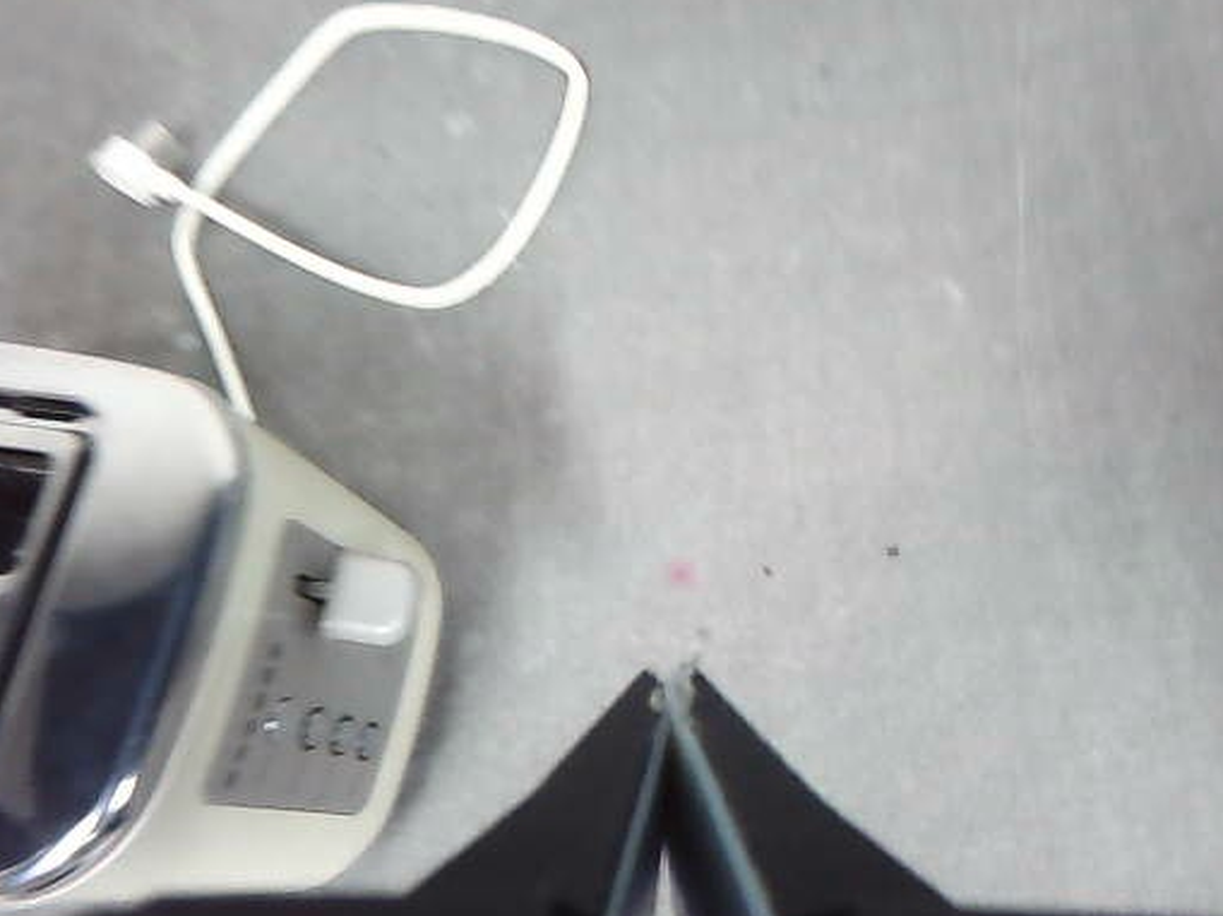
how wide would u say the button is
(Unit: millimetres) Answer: Looks like 28 mm.
